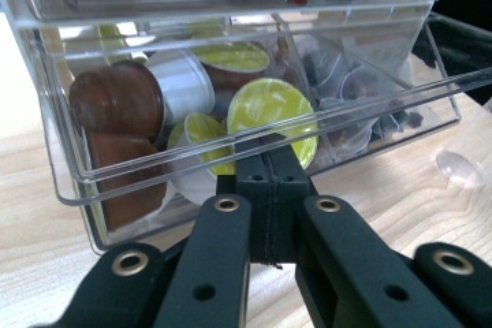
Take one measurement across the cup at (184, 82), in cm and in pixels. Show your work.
Physical size: about 2.7 cm
Endpoints: (162, 90), (207, 75)
Apparent size = sqrt((207 - 162)^2 + (90 - 75)^2) = 47 px
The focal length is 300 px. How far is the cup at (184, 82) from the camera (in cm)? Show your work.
Depth = focal length * physical size / apparent size = 300 * 2.7 / 47 = 17.2 cm
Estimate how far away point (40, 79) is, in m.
0.123
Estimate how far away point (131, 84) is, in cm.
15.5
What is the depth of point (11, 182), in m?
0.202
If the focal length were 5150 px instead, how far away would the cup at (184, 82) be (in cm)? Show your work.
Depth = focal length * physical size / apparent size = 5150 * 2.7 / 47 = 295.9 cm
